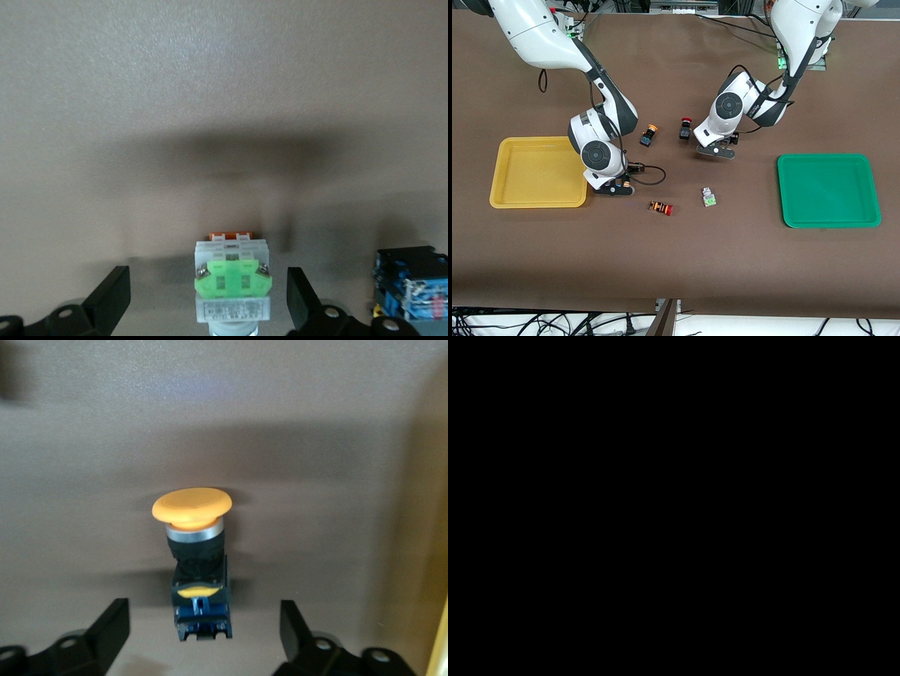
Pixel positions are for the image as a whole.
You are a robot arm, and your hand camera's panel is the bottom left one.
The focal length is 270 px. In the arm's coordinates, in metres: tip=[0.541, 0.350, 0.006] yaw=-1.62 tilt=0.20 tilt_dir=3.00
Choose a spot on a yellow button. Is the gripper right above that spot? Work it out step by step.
Yellow button: pixel (195, 550)
Spot straight below the gripper: (207, 607)
Offset right in the image ~ -0.003 m
Offset up in the image ~ 0.050 m
Image right, in the arm's axes = (cos(yaw), sin(yaw)) = (cos(-1.62), sin(-1.62)) = (-0.049, -0.999)
Image up, in the arm's axes = (-sin(yaw), cos(yaw)) = (0.999, -0.049)
Move = offset right * image right + offset up * image up = -0.003 * (-0.049, -0.999) + 0.050 * (0.999, -0.049) = (0.050, 0.001) m
Goal = tip + move = (0.541, 0.350) + (0.050, 0.001) = (0.591, 0.351) m
Distance to move = sqrt(0.050**2 + 0.001**2) = 0.050 m
Lined up (within 0.02 m)? 0.050 >= 0.02, so no
